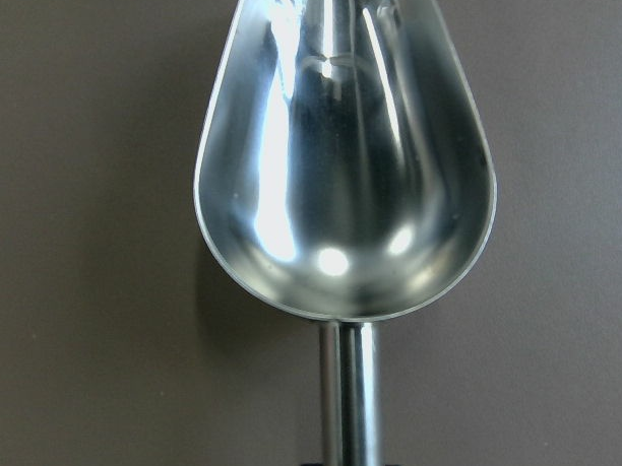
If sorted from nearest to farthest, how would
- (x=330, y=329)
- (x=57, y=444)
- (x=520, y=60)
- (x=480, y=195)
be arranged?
(x=330, y=329) < (x=480, y=195) < (x=57, y=444) < (x=520, y=60)

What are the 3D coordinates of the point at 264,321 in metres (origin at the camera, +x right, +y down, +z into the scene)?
(-0.018, 0.035, 0.187)

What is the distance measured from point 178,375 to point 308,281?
2.78 inches

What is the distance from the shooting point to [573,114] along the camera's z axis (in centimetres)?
20.1

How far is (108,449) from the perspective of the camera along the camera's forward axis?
7.07 inches

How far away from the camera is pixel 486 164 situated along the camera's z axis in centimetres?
16.2

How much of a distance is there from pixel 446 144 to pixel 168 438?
0.498 feet

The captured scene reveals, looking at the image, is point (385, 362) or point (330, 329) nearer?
point (330, 329)

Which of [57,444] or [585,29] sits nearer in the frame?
[57,444]

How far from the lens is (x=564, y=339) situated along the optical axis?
0.187 m

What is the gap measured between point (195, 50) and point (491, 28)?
0.427ft

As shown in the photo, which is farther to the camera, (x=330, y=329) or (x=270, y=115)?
(x=270, y=115)

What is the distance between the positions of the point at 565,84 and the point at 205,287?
0.577 ft

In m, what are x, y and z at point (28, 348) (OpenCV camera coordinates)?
(-0.112, 0.046, 0.185)

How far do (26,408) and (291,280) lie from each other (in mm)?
119

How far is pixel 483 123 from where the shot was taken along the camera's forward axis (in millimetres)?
201

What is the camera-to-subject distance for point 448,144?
16.8cm

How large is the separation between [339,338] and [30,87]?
0.570ft

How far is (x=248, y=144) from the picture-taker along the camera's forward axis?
16.6 centimetres

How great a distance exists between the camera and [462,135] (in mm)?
168

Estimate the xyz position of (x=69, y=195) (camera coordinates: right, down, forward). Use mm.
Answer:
(-100, -16, 195)

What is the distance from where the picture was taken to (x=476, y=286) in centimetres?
19.0

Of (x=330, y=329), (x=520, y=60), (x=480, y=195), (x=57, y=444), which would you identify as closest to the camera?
(x=330, y=329)
